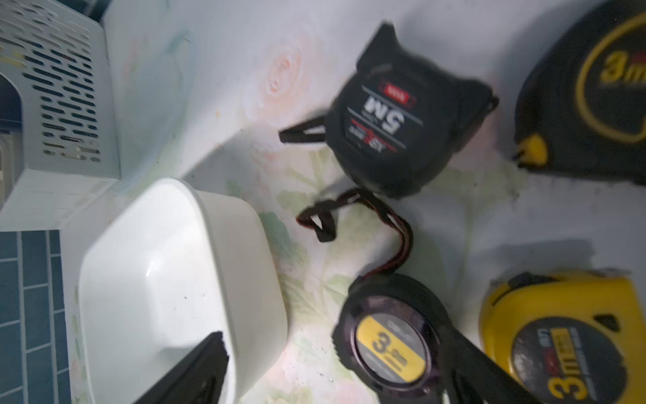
**The round tape located at x=390, y=345 is on the left or the right of the end effector?**
right

**how far do I still have to push forward to be even with the round tape located at x=390, y=345**
roughly 7 millimetres

